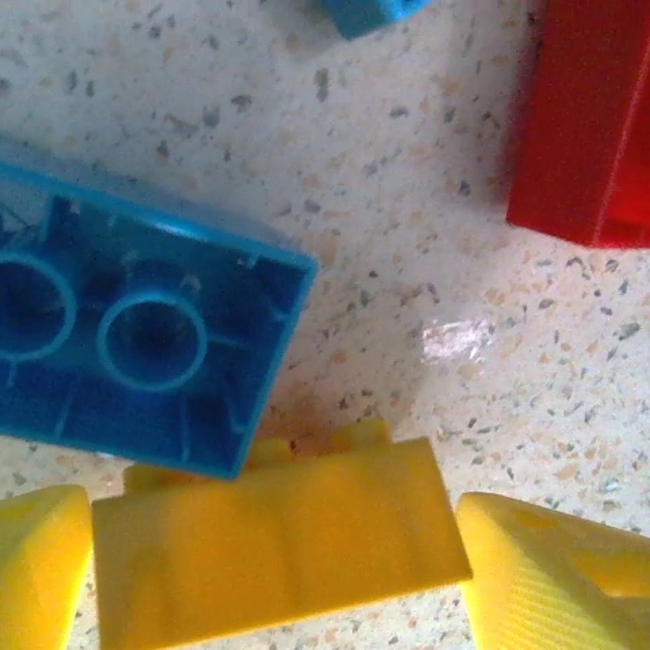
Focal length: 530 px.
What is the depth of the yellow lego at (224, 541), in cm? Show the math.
Physical size: about 4.7 cm
Edge pixels: (96, 568), (447, 497)
Size in the image = sqrt((447 - 96)^2 + (568 - 497)^2) = 358 px
Depth = focal length * physical size / size in the image = 530 * 4.7 / 358 = 7.0 cm
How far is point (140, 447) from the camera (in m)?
0.068
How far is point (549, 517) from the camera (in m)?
0.078
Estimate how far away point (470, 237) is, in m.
0.090
